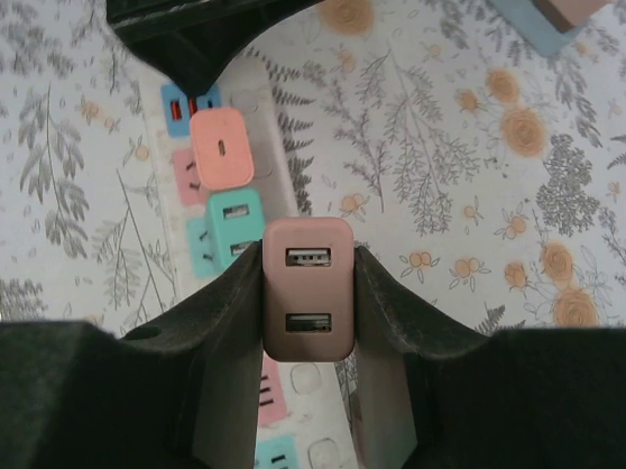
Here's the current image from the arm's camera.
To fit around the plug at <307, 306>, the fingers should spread 2.4 centimetres.
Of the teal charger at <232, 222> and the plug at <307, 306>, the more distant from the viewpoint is the teal charger.
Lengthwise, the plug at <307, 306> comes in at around 4.0 centimetres.
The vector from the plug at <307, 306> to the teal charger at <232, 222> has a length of 9.8 centimetres.
